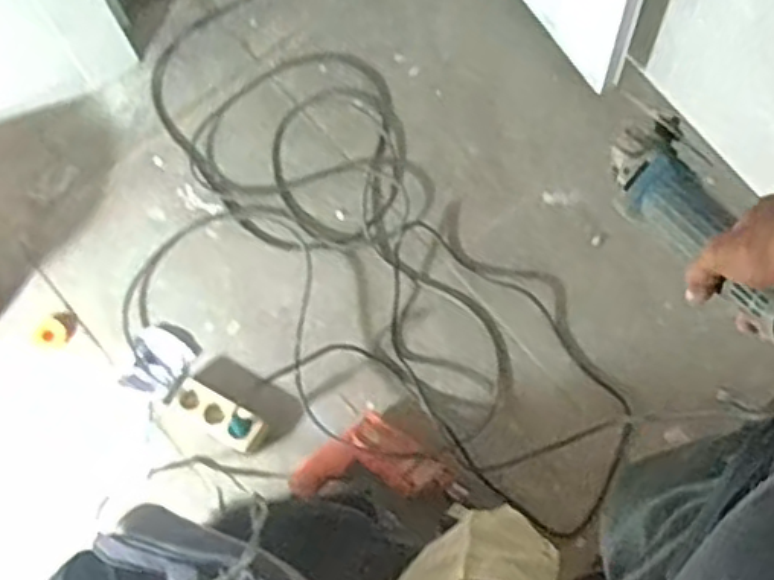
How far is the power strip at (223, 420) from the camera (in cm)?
132.8
